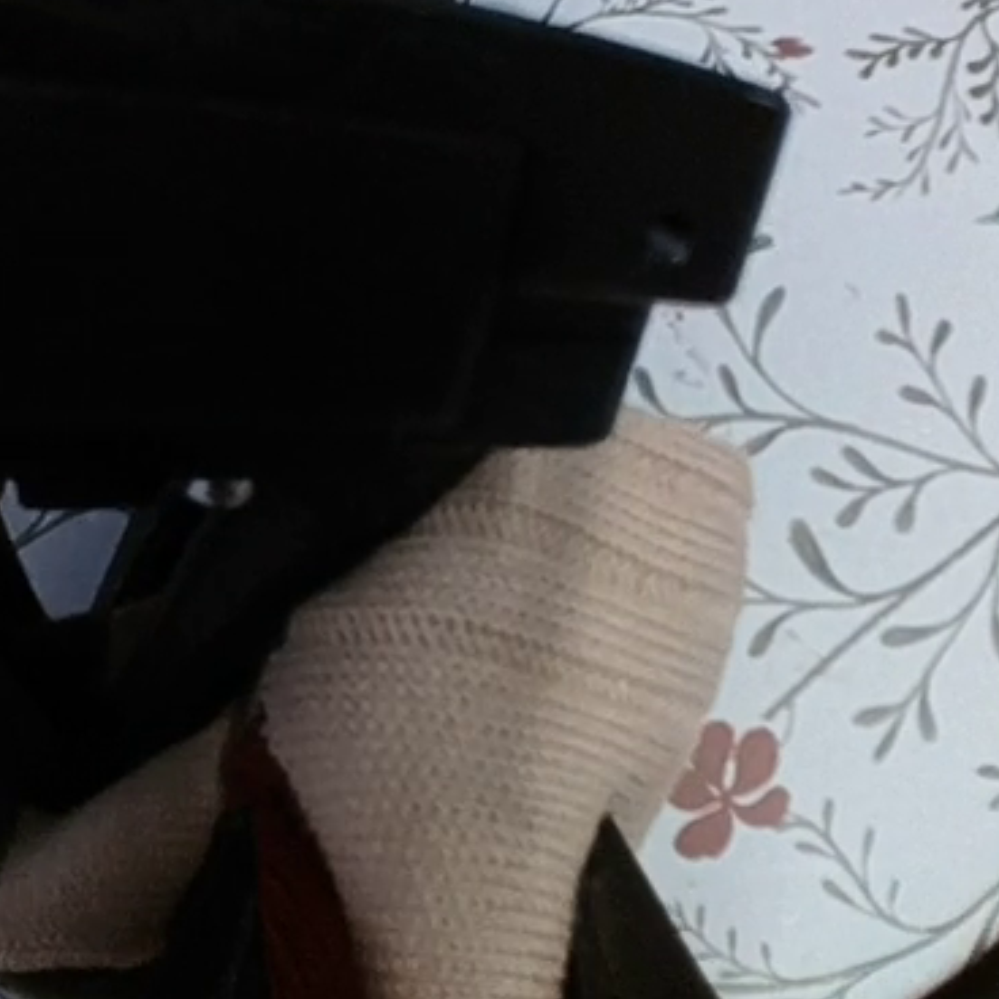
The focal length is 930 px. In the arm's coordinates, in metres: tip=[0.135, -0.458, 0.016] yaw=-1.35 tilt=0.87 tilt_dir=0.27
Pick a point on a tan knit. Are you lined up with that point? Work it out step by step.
Tan knit: pixel (500, 688)
Going straight down, the gripper lands at: (426, 851)
Offset right in the image ≈ 0.008 m
Offset up in the image ≈ 0.017 m
Image right, in the arm's axes = (cos(yaw), sin(yaw)) = (cos(-1.35), sin(-1.35)) = (0.219, -0.976)
Image up, in the arm's axes = (-sin(yaw), cos(yaw)) = (0.976, 0.219)
Move = offset right * image right + offset up * image up = 0.008 * (0.219, -0.976) + 0.017 * (0.976, 0.219) = (0.018, -0.004) m
New position = tip + move = (0.135, -0.458) + (0.018, -0.004) = (0.153, -0.462) m
Distance to move = sqrt(0.018^2 + (-0.004)^2) = 0.018 m
Lined up (within 0.02 m)? 0.018 < 0.02, so yes
